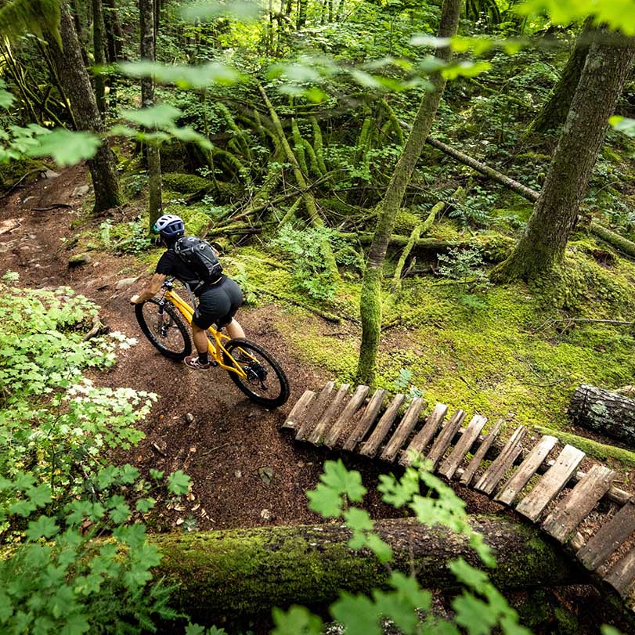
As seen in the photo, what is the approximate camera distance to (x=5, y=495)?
3001mm

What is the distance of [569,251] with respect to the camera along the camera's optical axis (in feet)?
22.4

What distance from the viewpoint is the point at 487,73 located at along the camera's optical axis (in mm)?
10866

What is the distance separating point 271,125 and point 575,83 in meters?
7.07

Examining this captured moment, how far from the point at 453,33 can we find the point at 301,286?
4309 millimetres

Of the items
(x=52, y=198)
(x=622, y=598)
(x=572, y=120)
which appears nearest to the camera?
(x=622, y=598)

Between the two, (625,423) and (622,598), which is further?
(625,423)

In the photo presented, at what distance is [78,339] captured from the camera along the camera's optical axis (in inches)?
156

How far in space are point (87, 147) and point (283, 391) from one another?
3785 millimetres

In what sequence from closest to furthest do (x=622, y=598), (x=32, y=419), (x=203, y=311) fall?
1. (x=622, y=598)
2. (x=32, y=419)
3. (x=203, y=311)

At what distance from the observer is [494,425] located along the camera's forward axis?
13.7 feet

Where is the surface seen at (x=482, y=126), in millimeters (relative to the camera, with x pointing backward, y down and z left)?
(-10079, -4864, -4175)

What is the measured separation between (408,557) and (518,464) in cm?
168

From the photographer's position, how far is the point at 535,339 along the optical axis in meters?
5.86

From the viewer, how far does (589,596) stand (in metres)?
3.57

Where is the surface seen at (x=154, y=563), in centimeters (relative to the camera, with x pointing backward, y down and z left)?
(-236, 138, 92)

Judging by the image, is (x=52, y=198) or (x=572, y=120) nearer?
(x=572, y=120)

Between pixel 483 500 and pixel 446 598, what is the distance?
1024mm

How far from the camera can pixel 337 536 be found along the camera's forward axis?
3.37m

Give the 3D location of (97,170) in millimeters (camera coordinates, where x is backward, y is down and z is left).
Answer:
(-9075, -3418, 5098)

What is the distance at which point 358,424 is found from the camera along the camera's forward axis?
4.42 metres

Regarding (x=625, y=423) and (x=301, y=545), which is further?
(x=625, y=423)

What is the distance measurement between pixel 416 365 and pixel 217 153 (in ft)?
25.0
